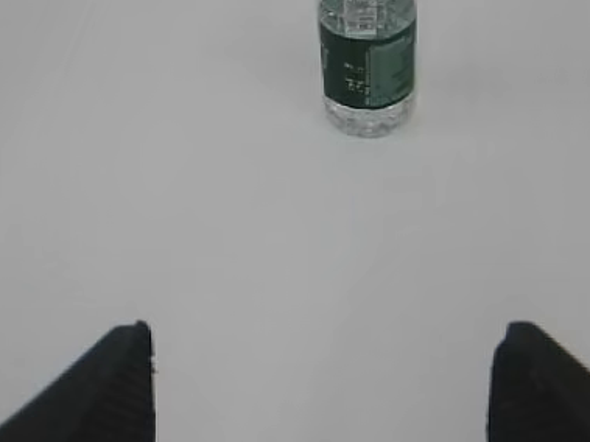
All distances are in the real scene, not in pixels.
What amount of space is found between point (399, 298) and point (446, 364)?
0.149 feet

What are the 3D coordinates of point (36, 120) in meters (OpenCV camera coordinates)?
(-0.174, -0.068, 0.522)

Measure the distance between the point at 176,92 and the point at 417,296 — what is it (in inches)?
9.06

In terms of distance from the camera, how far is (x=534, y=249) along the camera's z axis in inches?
16.79

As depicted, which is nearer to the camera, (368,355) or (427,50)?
(368,355)

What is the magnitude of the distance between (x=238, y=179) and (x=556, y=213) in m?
0.192

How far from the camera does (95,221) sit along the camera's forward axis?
462mm

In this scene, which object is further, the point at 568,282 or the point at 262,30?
the point at 262,30

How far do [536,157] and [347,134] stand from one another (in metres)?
0.120

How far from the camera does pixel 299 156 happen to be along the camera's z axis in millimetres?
485

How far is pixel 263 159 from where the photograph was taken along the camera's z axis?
486mm

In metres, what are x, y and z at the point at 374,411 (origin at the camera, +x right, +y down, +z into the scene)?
(0.039, 0.092, 0.373)

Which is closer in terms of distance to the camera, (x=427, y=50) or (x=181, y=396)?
(x=181, y=396)

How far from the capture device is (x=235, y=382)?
38.9 cm

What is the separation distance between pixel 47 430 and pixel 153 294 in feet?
1.104

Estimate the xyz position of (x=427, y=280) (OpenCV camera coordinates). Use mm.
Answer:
(73, 33, 418)

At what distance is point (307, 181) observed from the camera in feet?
1.546

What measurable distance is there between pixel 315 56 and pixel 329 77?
7.7 centimetres

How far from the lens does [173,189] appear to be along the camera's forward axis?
1.558ft

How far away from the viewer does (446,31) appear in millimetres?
555

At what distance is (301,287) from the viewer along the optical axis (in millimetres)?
422
